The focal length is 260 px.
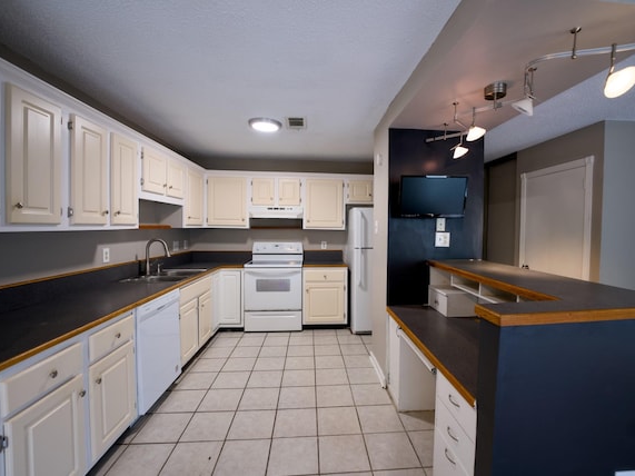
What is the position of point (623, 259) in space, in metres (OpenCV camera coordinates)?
(3.02, 0.21, 2.41)

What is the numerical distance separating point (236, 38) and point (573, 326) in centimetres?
204

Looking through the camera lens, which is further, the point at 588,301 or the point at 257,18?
the point at 257,18

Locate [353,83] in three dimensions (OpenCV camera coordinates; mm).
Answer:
(272, -1122, 1906)

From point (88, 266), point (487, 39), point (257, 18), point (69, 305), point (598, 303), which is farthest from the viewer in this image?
point (88, 266)

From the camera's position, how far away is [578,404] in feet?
2.85

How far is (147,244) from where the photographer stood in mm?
2939

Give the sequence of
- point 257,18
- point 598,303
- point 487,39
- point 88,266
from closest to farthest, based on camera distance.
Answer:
point 598,303 → point 487,39 → point 257,18 → point 88,266

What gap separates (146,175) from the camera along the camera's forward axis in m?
2.52

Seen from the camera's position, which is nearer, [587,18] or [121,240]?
[587,18]

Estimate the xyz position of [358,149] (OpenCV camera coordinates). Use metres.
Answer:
(0.58, -1.19, 3.53)

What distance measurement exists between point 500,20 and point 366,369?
2.79 m

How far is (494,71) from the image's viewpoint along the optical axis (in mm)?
1363

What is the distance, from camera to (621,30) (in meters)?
1.03

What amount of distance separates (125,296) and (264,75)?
1896mm

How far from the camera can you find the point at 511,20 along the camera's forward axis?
3.31ft

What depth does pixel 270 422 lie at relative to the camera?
78.5 inches

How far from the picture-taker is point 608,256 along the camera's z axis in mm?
2412

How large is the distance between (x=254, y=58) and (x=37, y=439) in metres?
2.19

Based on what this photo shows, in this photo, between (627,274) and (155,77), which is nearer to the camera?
(155,77)

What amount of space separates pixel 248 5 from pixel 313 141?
201 cm

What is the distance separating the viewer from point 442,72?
1.39 m

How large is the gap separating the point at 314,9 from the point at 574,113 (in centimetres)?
260
